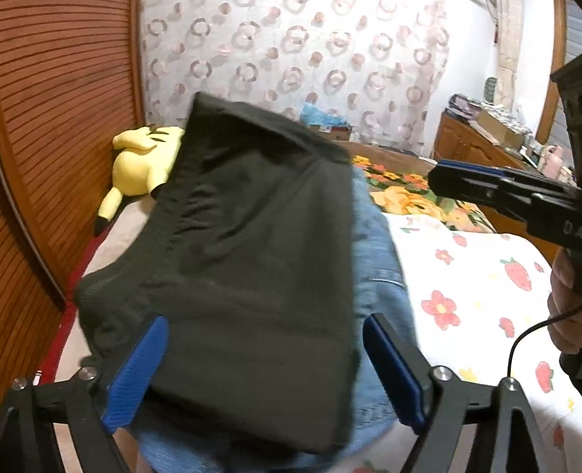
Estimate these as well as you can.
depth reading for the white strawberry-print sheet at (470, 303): 28 centimetres
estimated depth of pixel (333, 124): 175 centimetres
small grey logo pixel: Small grey logo not visible
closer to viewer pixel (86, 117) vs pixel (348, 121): Pixel (86, 117)
